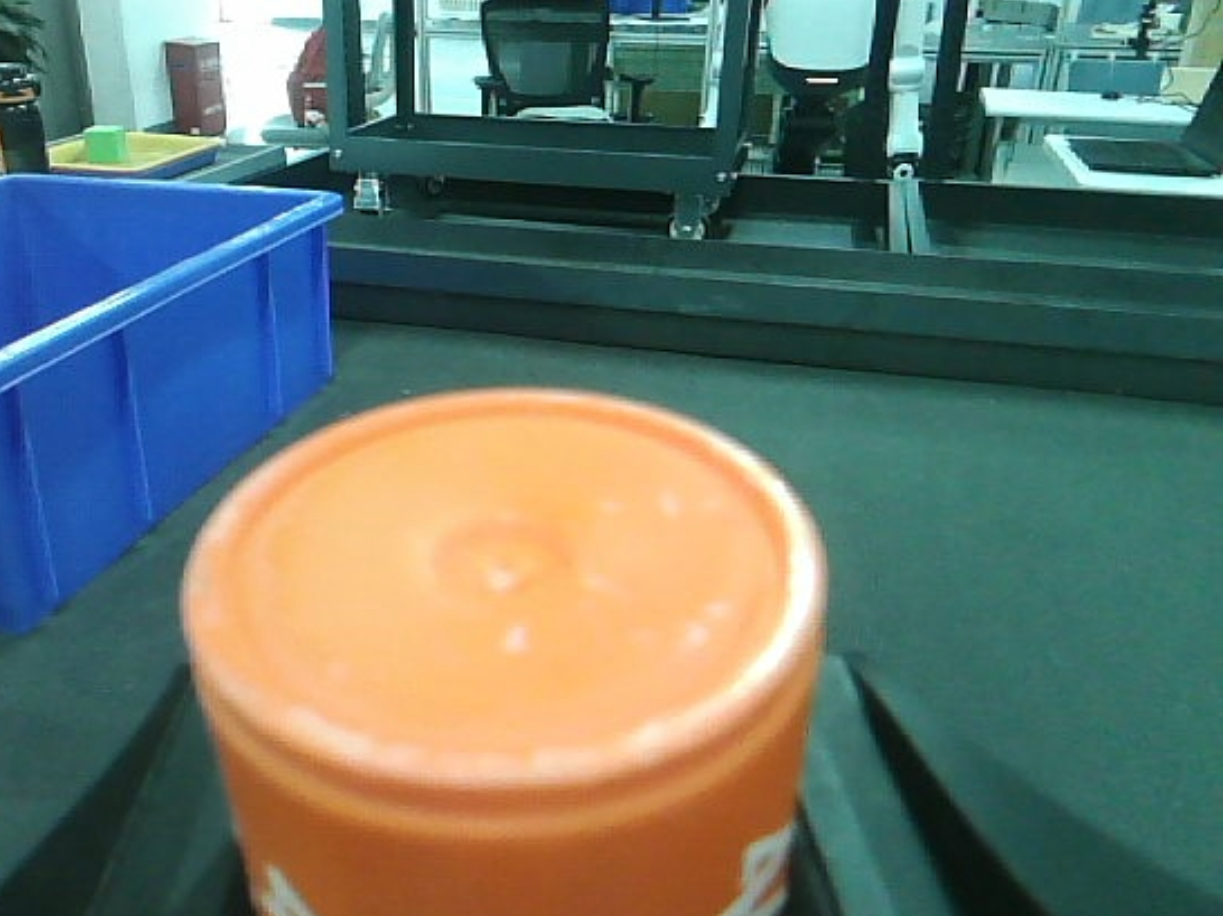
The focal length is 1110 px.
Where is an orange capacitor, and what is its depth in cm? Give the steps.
Location: (502, 666)
Edge pixels: (200, 695), (811, 695)
Size in pixels = 811 - 200 = 611 px
Physical size: about 4.5 cm
Distance from the camera = focal length * physical size / size in pixels = 1110 * 4.5 / 611 = 8.2 cm
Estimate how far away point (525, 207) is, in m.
2.001
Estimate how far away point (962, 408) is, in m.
0.951
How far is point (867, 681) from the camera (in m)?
0.109
